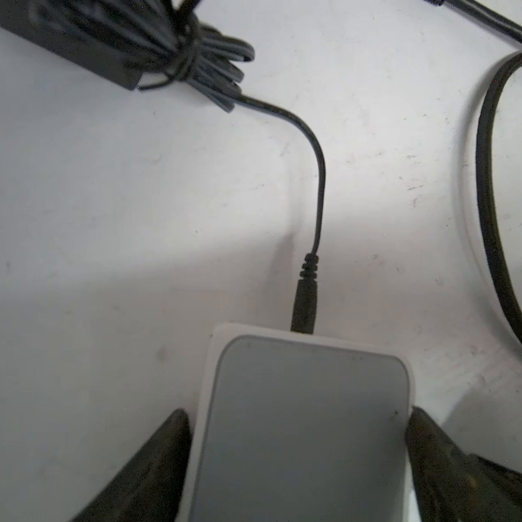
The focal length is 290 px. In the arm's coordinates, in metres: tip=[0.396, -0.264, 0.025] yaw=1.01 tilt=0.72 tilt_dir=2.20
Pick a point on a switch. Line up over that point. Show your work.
Switch: at (305, 451)
Going straight down, the gripper lands at: (293, 424)
Gap right in the picture ≈ 0.000 m
Gap up in the picture ≈ -0.004 m
Picture right, in the arm's axes = (cos(yaw), sin(yaw)) = (cos(1.01), sin(1.01)) = (0.532, 0.847)
Picture up, in the arm's axes = (-sin(yaw), cos(yaw)) = (-0.847, 0.532)
Move = gap right × picture right + gap up × picture up = 0.000 × (0.532, 0.847) + (-0.004) × (-0.847, 0.532) = (0.003, -0.002) m
New position = tip + move = (0.396, -0.264) + (0.003, -0.002) = (0.399, -0.266) m
Distance to move = √(0.003² + (-0.002)²) = 0.004 m
Lined up before the move (within 0.02 m)? 0.004 < 0.02, so yes
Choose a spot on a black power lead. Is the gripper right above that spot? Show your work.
Black power lead: at (305, 302)
Going straight down, the gripper lands at: (293, 424)
Gap right in the picture ≈ 0.005 m
Gap up in the picture ≈ 0.036 m
Picture right, in the arm's axes = (cos(yaw), sin(yaw)) = (cos(1.01), sin(1.01)) = (0.532, 0.847)
Picture up, in the arm's axes = (-sin(yaw), cos(yaw)) = (-0.847, 0.532)
Move = gap right × picture right + gap up × picture up = 0.005 × (0.532, 0.847) + 0.036 × (-0.847, 0.532) = (-0.028, 0.023) m
New position = tip + move = (0.396, -0.264) + (-0.028, 0.023) = (0.368, -0.241) m
Distance to move = √((-0.028)² + 0.023²) = 0.036 m
Lined up (within 0.02 m)? 0.036 ≥ 0.02, so no
